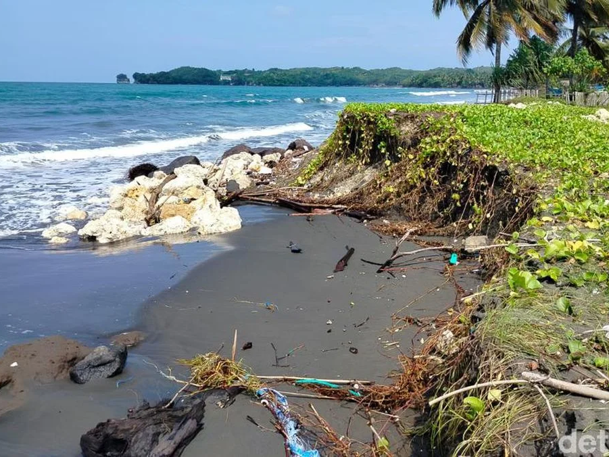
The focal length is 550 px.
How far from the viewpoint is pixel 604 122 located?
15615 millimetres

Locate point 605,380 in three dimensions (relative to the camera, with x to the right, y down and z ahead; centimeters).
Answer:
(144, 73, 268)

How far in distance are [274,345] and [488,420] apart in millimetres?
2404

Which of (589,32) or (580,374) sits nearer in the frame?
(580,374)

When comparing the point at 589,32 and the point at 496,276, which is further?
the point at 589,32

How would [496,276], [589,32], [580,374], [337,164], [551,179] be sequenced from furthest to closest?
[589,32] → [337,164] → [551,179] → [496,276] → [580,374]

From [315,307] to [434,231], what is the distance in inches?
127

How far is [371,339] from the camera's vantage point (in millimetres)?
4860

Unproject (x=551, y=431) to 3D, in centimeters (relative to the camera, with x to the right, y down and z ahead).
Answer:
(112, 92, 254)

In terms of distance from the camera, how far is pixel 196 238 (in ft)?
28.5

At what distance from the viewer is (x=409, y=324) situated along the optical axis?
5109mm

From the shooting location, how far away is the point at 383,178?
9.82 metres

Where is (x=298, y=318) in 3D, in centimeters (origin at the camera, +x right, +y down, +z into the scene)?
(-6, 88, 543)

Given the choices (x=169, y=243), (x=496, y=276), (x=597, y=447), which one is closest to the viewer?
(x=597, y=447)

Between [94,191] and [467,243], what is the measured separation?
9451 mm

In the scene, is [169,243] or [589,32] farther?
[589,32]

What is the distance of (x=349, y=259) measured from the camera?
709 cm

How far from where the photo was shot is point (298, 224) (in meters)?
9.15

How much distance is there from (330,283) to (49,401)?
3.18 m

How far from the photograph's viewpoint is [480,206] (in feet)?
25.2

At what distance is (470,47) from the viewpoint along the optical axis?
89.6 feet

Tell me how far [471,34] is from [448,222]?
21673 mm

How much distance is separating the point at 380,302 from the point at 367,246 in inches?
83.6
